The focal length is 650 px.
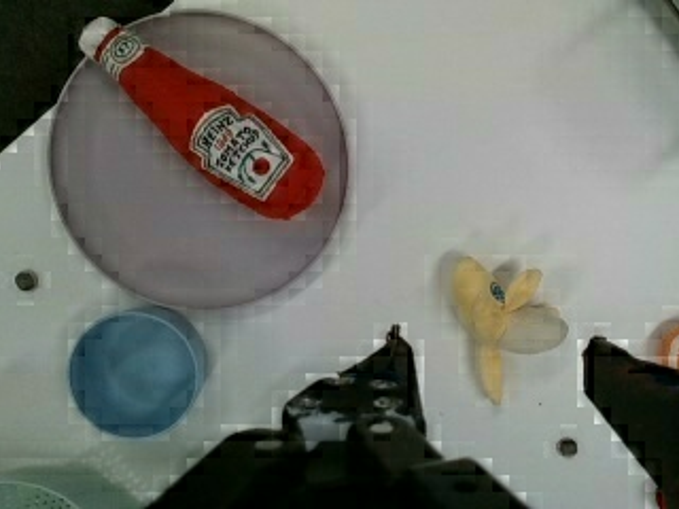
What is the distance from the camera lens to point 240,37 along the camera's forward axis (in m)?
0.570

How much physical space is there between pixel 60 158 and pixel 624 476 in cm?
56.1

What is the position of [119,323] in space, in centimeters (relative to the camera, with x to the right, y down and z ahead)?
(-18.9, 5.9, 57.6)

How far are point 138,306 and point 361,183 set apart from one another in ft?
0.738

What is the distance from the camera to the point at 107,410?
0.565 metres

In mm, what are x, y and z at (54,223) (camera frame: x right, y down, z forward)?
(-249, -27, 589)

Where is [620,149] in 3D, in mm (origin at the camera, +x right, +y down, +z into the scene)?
(250, -94, 570)

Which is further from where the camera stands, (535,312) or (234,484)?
(535,312)

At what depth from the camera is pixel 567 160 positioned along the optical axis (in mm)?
572

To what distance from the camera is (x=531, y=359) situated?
1.897 feet

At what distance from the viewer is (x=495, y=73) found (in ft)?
1.895

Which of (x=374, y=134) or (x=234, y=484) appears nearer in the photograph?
(x=234, y=484)

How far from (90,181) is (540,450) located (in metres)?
0.458

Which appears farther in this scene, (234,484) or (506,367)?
(506,367)

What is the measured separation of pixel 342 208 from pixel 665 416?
45.7 centimetres

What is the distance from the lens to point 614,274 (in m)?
0.569

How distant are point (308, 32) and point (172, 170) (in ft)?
0.563

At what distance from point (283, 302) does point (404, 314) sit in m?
0.108

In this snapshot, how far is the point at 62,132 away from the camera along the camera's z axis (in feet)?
1.835

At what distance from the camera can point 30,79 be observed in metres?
1.361

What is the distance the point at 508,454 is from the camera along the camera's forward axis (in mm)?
576
